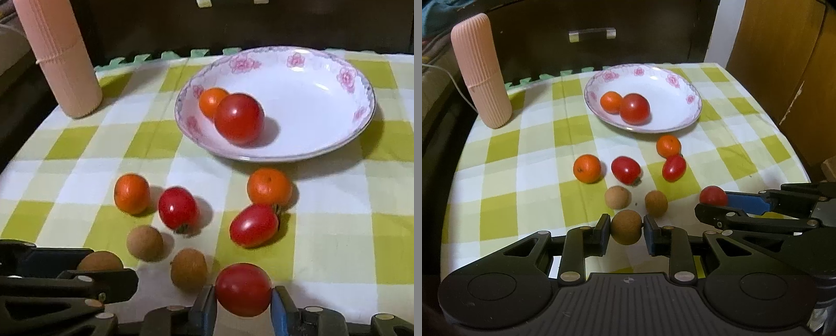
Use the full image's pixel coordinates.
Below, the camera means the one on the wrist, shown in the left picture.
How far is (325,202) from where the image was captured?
23.6 centimetres

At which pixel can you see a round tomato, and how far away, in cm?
(244, 288), 13.3 cm

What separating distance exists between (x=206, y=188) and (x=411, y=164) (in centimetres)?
17.8

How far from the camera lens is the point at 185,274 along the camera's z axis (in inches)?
7.91

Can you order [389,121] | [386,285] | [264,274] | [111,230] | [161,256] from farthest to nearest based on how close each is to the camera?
1. [389,121]
2. [111,230]
3. [161,256]
4. [386,285]
5. [264,274]

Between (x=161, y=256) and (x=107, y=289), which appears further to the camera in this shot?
(x=161, y=256)

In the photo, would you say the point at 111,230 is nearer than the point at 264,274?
No

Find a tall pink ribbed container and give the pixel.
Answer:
(57, 45)

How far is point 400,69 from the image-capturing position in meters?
0.333

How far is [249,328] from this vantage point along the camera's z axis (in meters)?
0.183

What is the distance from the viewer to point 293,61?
1.135 ft

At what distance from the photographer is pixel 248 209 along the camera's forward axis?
0.223 m

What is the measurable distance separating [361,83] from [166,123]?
20.3 centimetres

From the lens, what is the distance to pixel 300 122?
0.971 feet

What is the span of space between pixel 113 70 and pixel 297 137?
0.317 metres

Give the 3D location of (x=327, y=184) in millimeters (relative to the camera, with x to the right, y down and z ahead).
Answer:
(95, 11, 247)

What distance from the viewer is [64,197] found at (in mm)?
300

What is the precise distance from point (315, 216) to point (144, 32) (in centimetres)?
37.5

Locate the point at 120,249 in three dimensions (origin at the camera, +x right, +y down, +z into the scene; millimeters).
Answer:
(-69, 62, 245)

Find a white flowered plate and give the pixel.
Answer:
(325, 147)
